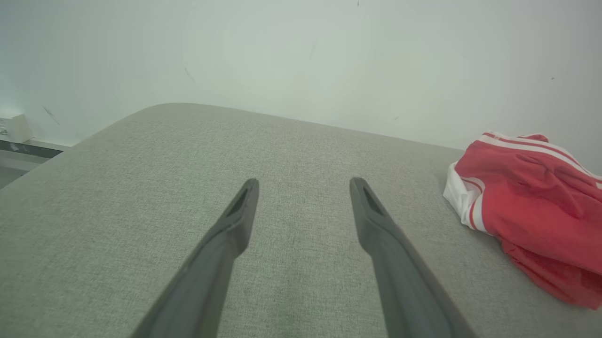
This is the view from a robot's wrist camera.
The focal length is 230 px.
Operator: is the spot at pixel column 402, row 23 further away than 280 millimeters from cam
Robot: yes
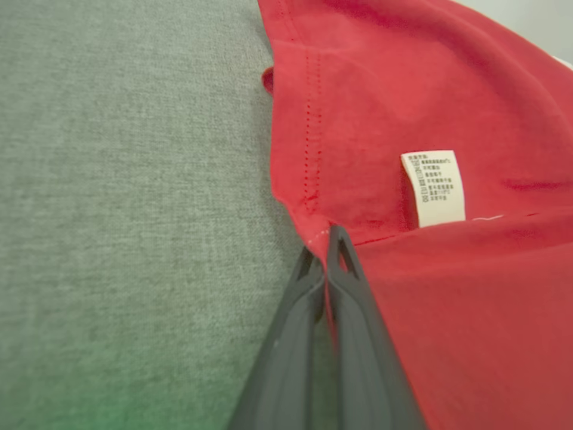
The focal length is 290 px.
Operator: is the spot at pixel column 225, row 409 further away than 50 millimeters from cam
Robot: yes
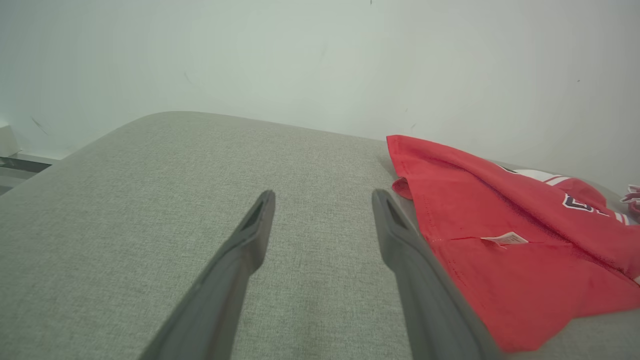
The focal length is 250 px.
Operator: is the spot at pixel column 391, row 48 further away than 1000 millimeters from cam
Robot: no
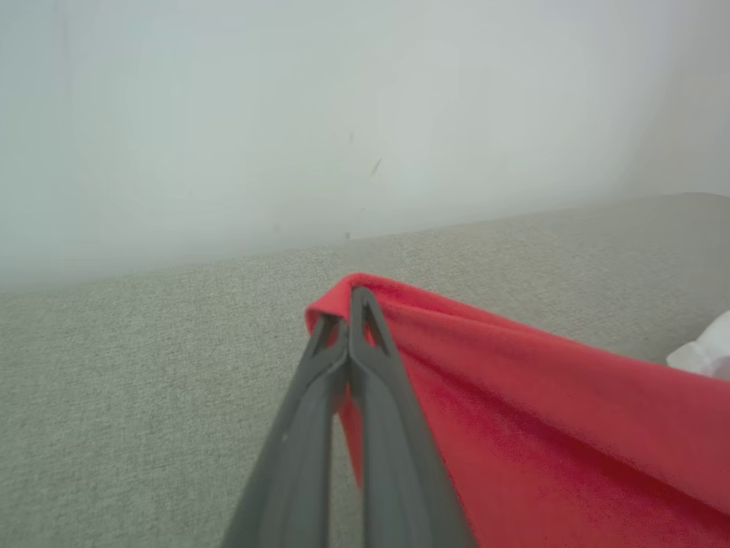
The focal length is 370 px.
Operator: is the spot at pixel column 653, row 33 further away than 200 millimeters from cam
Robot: yes
